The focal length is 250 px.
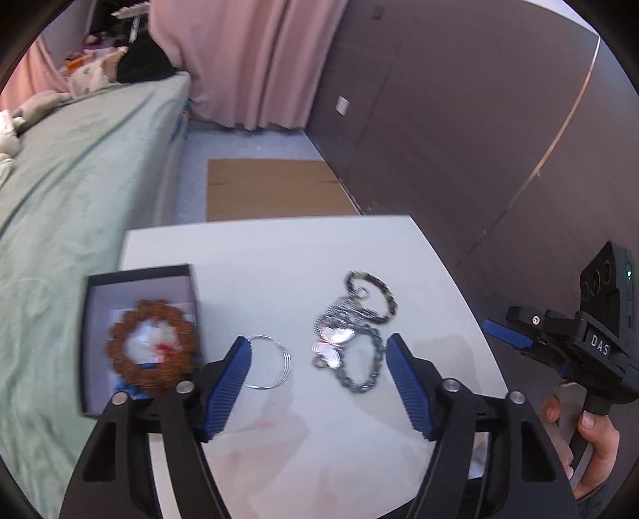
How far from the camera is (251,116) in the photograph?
1273mm

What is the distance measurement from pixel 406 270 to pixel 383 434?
21.9 centimetres

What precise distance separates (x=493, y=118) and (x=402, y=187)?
460 millimetres

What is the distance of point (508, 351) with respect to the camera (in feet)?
1.73

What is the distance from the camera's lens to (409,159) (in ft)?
2.62

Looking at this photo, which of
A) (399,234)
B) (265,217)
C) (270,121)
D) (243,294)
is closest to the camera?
(243,294)

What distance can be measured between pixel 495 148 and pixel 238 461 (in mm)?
821

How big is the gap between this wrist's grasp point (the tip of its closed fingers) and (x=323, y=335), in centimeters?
11.7

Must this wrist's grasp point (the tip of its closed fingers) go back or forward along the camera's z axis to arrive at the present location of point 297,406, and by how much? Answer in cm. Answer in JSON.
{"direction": "forward", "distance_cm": 6.3}

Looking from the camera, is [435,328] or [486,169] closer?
[435,328]

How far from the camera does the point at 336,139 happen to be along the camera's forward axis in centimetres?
122.0

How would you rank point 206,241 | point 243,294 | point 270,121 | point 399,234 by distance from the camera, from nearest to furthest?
1. point 243,294
2. point 206,241
3. point 399,234
4. point 270,121

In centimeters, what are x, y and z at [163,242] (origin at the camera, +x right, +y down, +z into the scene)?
(-18.8, -3.7, 25.1)

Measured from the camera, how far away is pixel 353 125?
3.492 feet

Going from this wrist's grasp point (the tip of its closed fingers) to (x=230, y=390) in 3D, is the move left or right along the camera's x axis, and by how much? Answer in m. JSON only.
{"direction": "left", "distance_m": 0.034}

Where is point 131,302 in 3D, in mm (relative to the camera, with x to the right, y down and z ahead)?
(-179, 27, 182)

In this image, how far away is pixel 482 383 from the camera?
246 millimetres

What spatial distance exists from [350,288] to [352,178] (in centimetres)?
100.7

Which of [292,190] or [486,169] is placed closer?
[486,169]

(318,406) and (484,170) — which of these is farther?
(484,170)

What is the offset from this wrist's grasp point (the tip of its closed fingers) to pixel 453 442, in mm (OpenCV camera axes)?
(36, 10, -84)

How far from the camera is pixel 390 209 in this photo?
0.95 meters

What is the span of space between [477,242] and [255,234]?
629 millimetres

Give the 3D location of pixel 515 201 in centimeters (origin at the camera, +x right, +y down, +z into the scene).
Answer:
(51.5, -18.9, 47.3)

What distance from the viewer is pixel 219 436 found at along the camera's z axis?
0.518 ft

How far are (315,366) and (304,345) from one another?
0.02 m

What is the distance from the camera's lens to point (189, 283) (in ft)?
0.61
